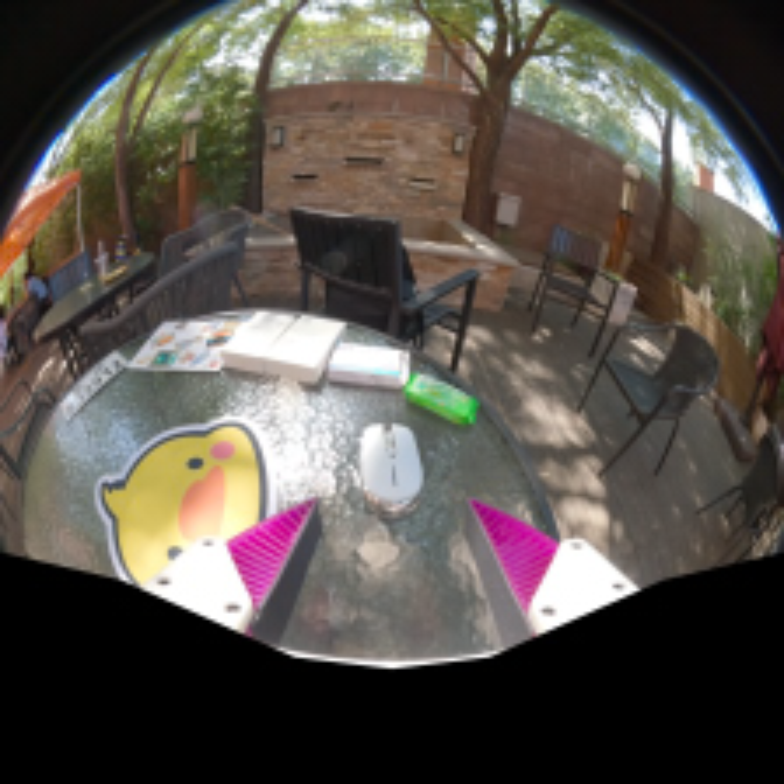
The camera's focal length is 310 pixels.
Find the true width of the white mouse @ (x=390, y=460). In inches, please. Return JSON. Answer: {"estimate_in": 2.2}
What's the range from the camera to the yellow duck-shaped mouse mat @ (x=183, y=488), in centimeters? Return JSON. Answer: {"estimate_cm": 24.5}
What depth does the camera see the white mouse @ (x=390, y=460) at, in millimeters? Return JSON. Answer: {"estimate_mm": 284}
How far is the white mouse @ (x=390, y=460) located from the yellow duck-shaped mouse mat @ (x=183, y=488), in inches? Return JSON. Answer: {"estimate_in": 8.5}
